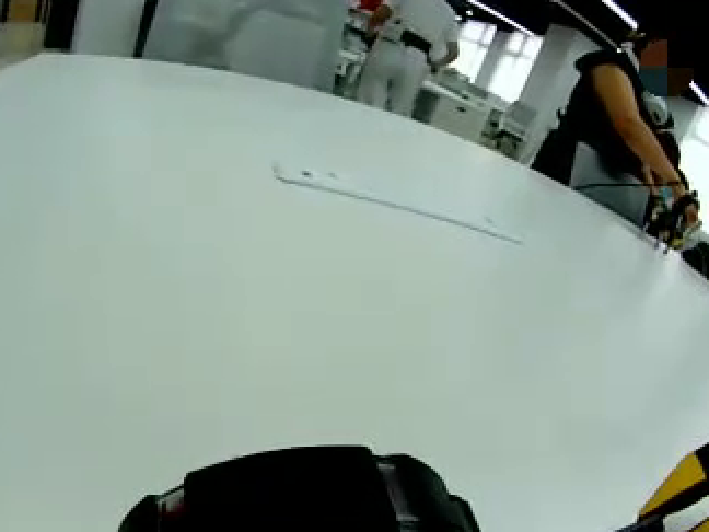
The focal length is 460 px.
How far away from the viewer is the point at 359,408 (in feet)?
0.720

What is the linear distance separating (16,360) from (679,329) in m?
0.823

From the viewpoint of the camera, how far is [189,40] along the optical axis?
92.4cm

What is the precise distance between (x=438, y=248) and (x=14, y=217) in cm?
36.1

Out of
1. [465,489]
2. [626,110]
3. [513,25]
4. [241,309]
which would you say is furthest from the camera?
[513,25]

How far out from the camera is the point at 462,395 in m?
0.257

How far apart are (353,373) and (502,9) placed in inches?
283.18

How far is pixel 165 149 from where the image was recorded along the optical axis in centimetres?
43.0

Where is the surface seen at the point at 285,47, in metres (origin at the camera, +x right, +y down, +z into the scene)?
(-0.151, -0.532, 1.014)

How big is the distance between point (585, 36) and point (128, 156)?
655.7 centimetres

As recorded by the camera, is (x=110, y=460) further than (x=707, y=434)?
No

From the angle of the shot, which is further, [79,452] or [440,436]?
[440,436]

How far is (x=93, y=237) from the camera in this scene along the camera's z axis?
26.6cm

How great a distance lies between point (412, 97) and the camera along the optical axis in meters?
2.702

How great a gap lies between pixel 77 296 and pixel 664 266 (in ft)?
4.230

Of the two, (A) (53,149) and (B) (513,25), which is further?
(B) (513,25)

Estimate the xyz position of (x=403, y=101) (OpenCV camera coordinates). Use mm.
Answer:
(308, -1012, 2699)

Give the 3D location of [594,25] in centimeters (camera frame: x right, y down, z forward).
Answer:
(301.4, -317.2, 469.9)

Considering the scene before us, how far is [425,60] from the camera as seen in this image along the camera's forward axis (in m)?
2.577

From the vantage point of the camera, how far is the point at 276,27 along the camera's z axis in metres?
0.989

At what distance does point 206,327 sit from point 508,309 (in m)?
0.260

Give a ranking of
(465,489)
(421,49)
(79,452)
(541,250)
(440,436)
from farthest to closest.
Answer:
1. (421,49)
2. (541,250)
3. (440,436)
4. (465,489)
5. (79,452)

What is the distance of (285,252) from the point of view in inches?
12.76
